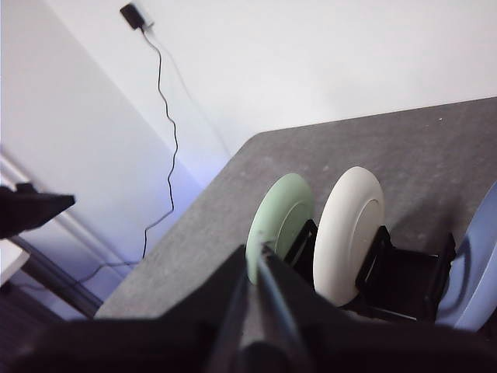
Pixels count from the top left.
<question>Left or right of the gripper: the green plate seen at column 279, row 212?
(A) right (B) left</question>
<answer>A</answer>
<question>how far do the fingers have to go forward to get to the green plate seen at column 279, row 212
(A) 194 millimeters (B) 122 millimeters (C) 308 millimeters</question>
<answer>C</answer>
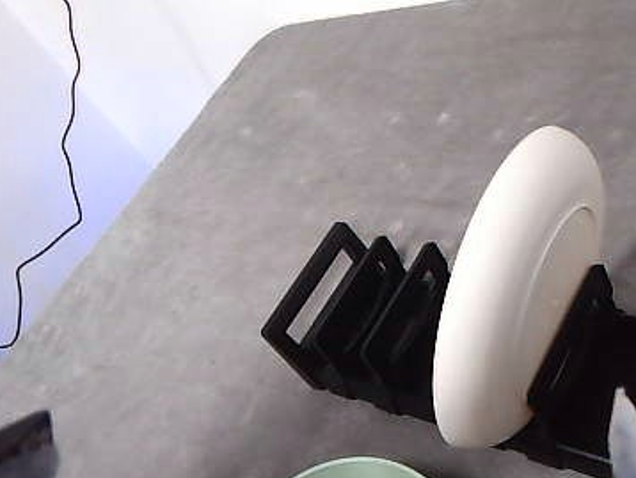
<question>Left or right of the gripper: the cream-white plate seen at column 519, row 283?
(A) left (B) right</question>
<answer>B</answer>
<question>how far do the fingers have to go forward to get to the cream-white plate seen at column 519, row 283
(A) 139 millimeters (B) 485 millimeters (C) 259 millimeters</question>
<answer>C</answer>
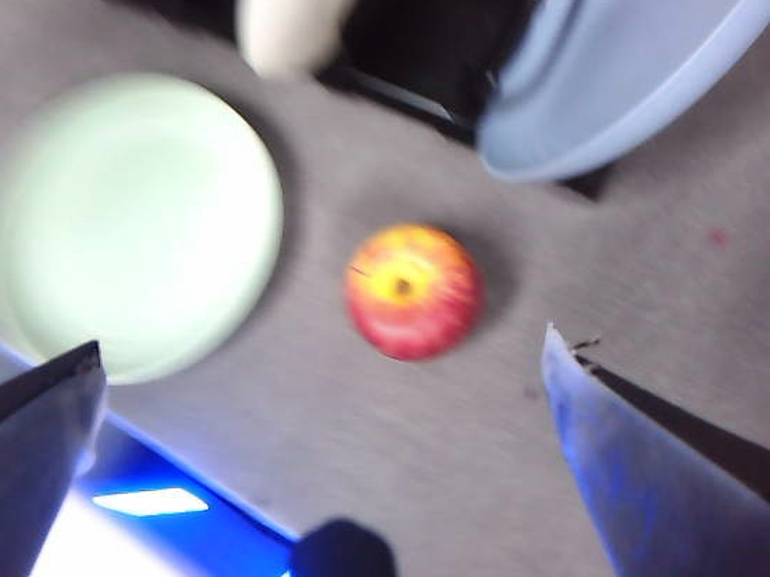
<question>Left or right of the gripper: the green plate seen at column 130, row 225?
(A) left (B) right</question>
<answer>A</answer>
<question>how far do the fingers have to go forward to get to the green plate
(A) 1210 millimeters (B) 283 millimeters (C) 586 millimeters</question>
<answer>B</answer>
